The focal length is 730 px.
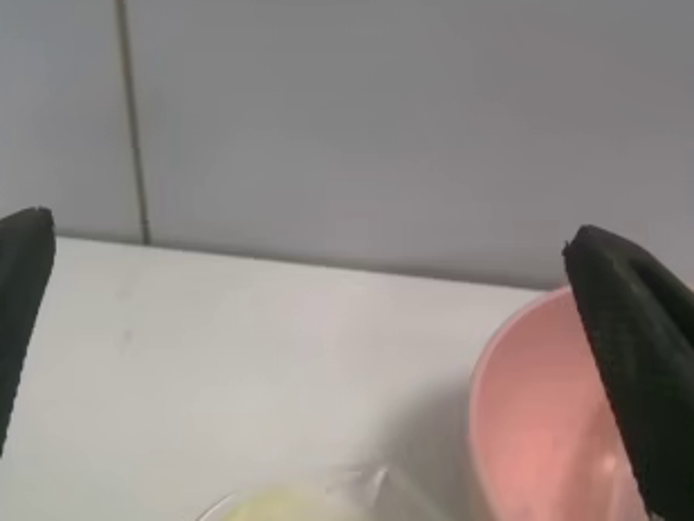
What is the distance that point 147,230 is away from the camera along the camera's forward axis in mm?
360

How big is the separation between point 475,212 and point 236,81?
12.5cm

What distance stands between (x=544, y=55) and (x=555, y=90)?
0.017 metres

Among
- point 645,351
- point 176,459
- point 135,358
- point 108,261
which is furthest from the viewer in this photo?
point 108,261

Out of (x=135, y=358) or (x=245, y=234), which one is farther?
(x=245, y=234)

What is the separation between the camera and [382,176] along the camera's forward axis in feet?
1.090

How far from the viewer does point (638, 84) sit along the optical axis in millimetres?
299

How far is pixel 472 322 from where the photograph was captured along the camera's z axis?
356 millimetres

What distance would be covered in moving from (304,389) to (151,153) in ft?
0.416

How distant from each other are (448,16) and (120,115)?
143mm

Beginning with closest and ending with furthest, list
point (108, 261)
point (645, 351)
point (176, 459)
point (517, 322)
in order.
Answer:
point (645, 351)
point (517, 322)
point (176, 459)
point (108, 261)

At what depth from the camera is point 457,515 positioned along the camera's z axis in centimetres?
28.6

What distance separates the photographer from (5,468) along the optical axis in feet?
0.896

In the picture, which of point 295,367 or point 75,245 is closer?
point 295,367

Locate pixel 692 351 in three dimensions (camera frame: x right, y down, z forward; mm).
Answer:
(44, 12, 99)

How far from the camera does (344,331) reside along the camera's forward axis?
342 millimetres

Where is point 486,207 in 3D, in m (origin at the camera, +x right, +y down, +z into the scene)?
(0.062, -0.024, 0.344)

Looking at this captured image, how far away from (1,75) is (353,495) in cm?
22.8

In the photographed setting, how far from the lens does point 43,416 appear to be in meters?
0.290

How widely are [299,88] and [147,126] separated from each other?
0.232 ft

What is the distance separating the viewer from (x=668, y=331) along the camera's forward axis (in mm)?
101

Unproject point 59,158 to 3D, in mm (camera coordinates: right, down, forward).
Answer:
(-135, -48, 328)
